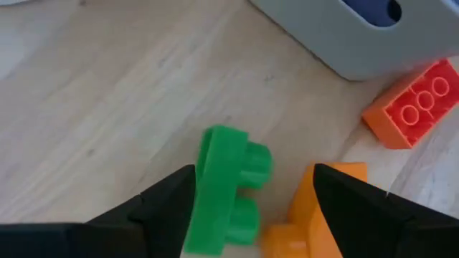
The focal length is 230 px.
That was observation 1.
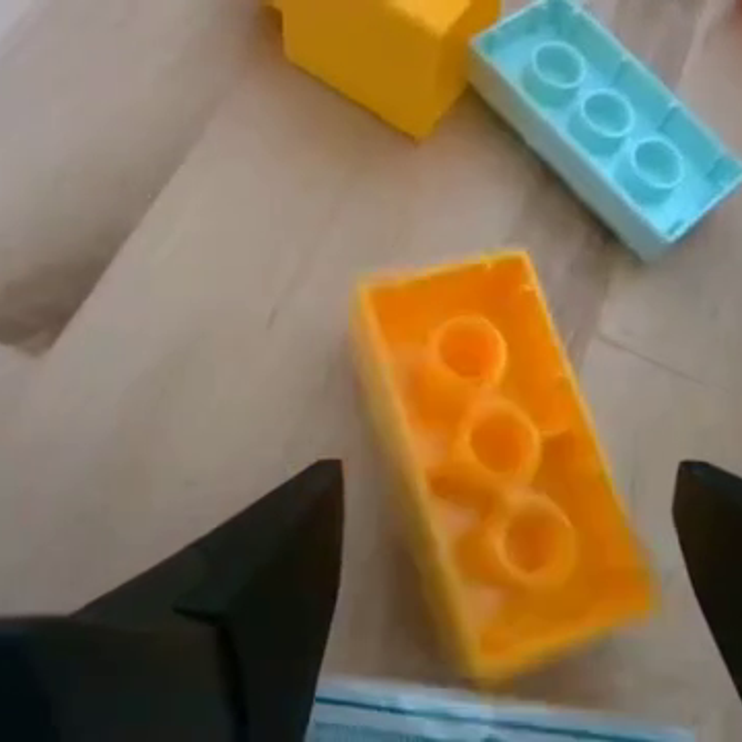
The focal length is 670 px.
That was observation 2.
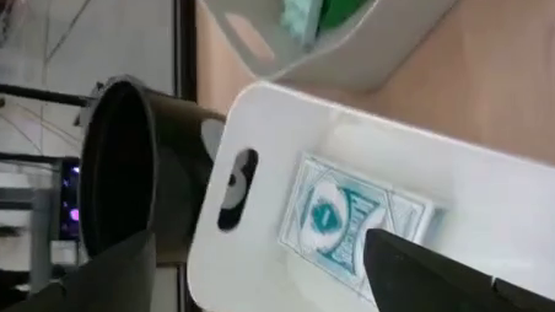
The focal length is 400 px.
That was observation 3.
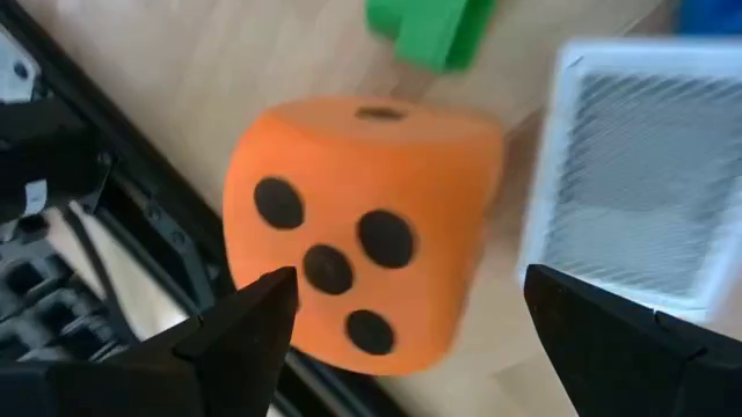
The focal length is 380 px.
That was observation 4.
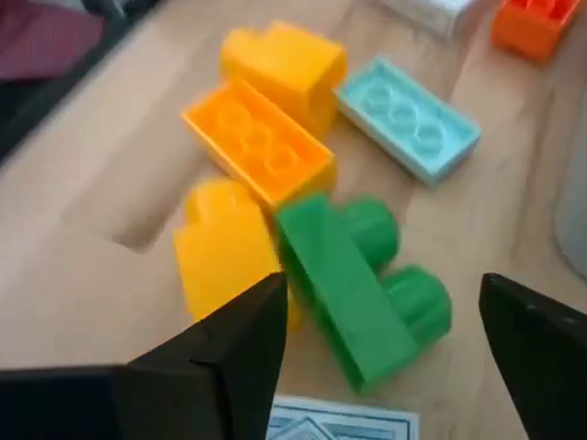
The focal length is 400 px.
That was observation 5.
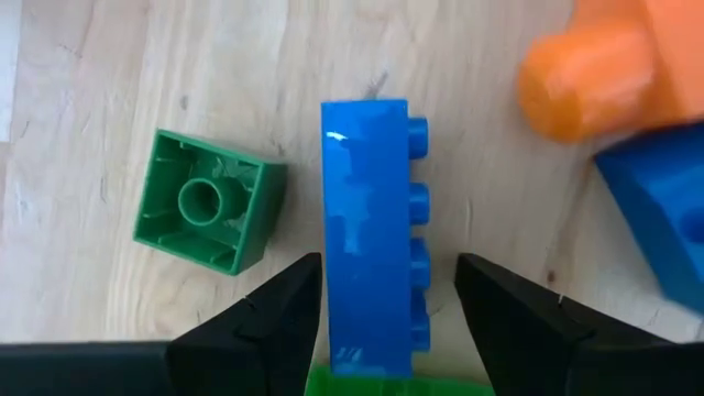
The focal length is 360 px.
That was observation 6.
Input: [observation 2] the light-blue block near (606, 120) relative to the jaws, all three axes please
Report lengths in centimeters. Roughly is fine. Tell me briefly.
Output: Go 2 cm right, 6 cm up and 6 cm forward.
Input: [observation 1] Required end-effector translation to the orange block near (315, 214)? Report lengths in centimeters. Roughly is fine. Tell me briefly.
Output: Move 3 cm right, 3 cm down and 1 cm forward.
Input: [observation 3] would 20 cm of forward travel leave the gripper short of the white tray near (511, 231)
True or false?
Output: False
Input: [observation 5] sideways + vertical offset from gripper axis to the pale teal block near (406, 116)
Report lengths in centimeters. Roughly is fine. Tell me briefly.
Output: Approximately 1 cm right and 4 cm up.
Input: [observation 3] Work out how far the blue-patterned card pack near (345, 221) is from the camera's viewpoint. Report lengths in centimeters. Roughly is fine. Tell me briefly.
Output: 25 cm.
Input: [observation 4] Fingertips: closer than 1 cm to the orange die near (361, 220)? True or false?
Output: False
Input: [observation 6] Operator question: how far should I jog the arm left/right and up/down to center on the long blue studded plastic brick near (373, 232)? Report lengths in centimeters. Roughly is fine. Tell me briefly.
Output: Just 1 cm left and 2 cm up.
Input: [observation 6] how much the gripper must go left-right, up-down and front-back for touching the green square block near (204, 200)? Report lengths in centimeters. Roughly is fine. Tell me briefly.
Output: The move is 5 cm left, 2 cm up and 0 cm back.
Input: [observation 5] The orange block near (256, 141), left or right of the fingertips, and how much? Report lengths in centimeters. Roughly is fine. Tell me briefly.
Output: Close to 5 cm left.
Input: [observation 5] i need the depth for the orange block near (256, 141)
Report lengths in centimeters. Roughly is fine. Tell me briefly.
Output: About 16 cm.
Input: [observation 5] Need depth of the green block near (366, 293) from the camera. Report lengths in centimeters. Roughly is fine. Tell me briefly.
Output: It's 12 cm away.
